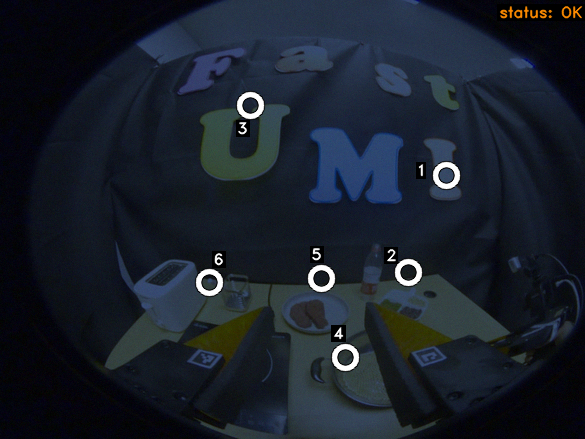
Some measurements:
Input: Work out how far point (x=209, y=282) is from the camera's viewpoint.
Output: I'd say 20 in.
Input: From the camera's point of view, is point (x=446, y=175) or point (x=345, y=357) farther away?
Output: point (x=446, y=175)
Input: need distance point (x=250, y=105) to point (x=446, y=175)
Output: The distance is about 34 in.
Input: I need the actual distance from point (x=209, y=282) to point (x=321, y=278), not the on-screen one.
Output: About 17 in, straight-line.
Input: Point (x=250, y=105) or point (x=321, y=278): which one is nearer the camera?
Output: I'd say point (x=250, y=105).
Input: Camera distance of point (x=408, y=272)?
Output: About 29 in from the camera.
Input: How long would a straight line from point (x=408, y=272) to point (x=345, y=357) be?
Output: Straight line: 23 in.
